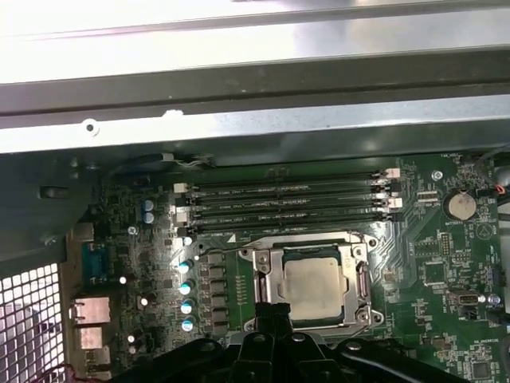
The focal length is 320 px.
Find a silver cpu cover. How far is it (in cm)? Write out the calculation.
Pixel: (323, 282)
Edges: (255, 290), (369, 281)
Apparent size = sqrt((369 - 255)^2 + (290 - 281)^2) = 114 px
Real size: about 8.2 cm
Distance from the camera = focal length * real size / apparent size = 320 * 8.2 / 114 = 23.0 cm
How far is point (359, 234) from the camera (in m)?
0.23
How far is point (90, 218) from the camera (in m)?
0.22
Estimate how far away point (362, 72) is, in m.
0.08
